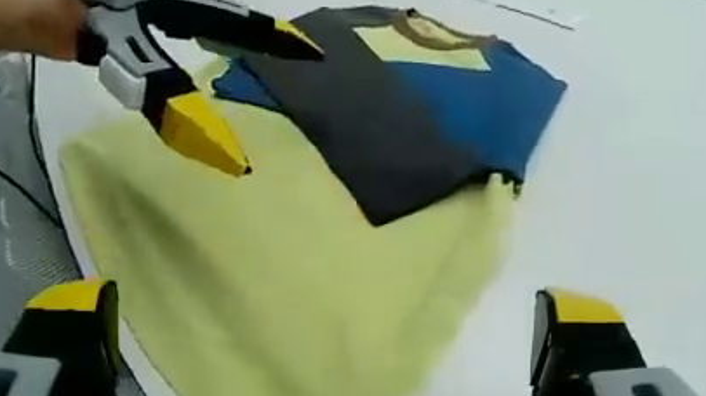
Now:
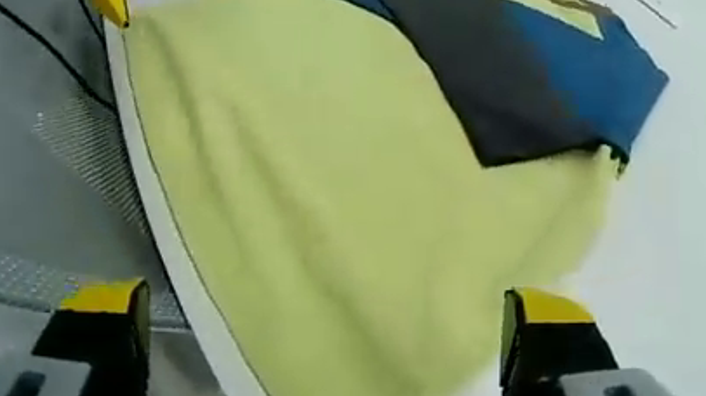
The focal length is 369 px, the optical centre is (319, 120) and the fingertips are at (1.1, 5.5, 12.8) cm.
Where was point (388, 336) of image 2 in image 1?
[310, 387]
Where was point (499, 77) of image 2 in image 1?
[384, 140]
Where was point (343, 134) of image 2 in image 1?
[246, 225]
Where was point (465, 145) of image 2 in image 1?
[355, 210]
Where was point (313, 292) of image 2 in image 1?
[241, 359]
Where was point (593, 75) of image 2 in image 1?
[482, 108]
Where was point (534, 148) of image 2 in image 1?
[422, 197]
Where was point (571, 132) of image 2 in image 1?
[458, 172]
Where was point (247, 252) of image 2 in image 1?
[183, 335]
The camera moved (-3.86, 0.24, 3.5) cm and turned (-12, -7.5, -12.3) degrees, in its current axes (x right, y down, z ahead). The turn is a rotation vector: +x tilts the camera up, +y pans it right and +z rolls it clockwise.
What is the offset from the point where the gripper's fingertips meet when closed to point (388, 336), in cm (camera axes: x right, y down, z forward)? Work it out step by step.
Same point in image 1: (310, 387)
Lens distortion: too large to triangulate
Depth: about 14.0 cm
Right of the camera: about 3.0 cm
Down from the camera: about 9.5 cm
Offset = (right, down, depth) - fingertips = (3.0, 9.5, 14.0) - (1.1, 5.5, 12.8) = (1.9, 4.0, 1.2) cm
Would the fingertips close on that exact spot? no
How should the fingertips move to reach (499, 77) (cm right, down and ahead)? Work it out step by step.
Same point in image 1: (384, 140)
Lens distortion: too large to triangulate
Depth: about 23.4 cm
Right of the camera: about 12.6 cm
Down from the camera: about -3.1 cm
Offset = (right, down, depth) - fingertips = (12.6, -3.1, 23.4) - (1.1, 5.5, 12.8) = (11.5, -8.6, 10.6) cm
Would the fingertips close on that exact spot? no
